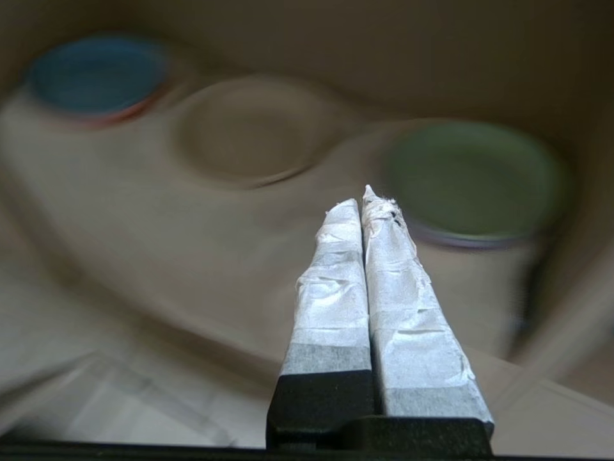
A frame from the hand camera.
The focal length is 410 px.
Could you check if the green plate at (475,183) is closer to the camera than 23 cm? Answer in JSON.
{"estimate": false}
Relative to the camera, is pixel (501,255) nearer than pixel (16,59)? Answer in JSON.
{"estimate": true}
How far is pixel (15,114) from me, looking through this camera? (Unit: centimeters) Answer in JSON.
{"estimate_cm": 63.7}
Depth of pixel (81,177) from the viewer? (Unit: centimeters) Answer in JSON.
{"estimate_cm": 57.4}
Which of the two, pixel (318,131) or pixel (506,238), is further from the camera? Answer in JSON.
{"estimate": "pixel (318,131)"}
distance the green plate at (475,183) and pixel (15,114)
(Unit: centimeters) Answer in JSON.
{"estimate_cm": 66.2}
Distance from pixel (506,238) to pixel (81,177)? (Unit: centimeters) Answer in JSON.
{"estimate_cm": 53.7}
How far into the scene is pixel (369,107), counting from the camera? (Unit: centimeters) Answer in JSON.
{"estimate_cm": 59.5}
